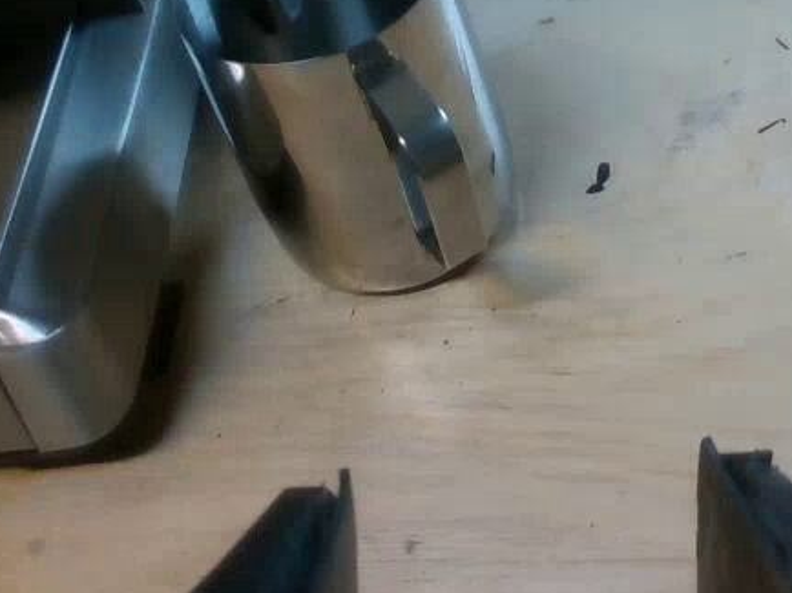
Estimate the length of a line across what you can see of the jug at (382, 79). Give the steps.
Physical span ≈ 6.9 cm
Edges: (226, 127), (473, 52)
Apparent span = sqrt((473 - 226)^2 + (127 - 52)^2) = 258 px
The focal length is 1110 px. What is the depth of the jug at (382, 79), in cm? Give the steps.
Distance = focal length * physical span / apparent span = 1110 * 6.9 / 258 = 29.7 cm
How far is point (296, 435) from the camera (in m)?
0.316
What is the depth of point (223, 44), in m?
0.307
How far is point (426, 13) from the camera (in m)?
0.272
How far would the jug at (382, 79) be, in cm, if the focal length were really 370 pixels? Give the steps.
Distance = focal length * physical span / apparent span = 370 * 6.9 / 258 = 9.9 cm
